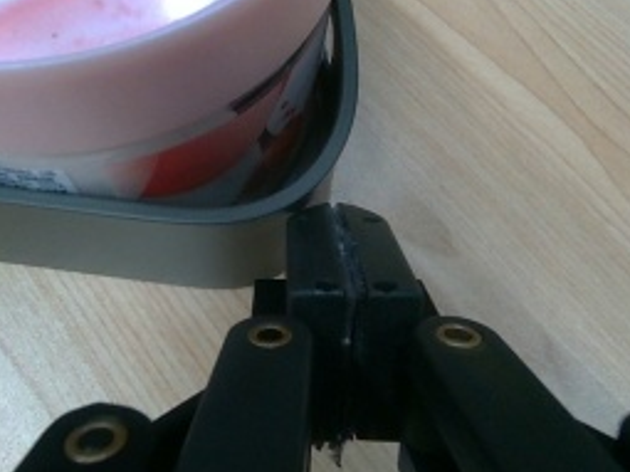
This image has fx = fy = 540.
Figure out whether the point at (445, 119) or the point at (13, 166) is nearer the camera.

The point at (13, 166)

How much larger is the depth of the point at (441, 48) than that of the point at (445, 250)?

2.2 centimetres

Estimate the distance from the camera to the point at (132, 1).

6.4 centimetres

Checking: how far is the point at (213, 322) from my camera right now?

12.4 centimetres

